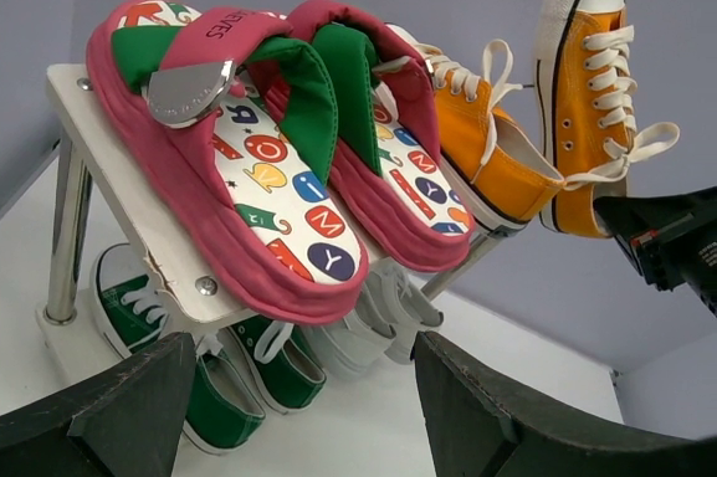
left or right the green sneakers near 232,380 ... Left
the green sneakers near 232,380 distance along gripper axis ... 15 cm
